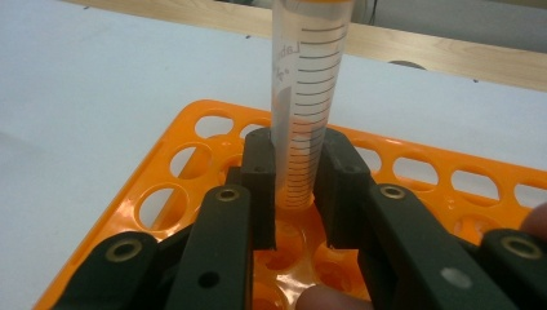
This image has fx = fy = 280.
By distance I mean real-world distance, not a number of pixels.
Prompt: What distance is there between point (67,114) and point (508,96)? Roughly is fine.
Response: 336 millimetres

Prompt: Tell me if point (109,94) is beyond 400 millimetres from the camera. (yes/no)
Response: no

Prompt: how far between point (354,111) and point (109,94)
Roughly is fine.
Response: 191 millimetres

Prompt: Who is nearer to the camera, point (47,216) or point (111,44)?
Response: point (47,216)

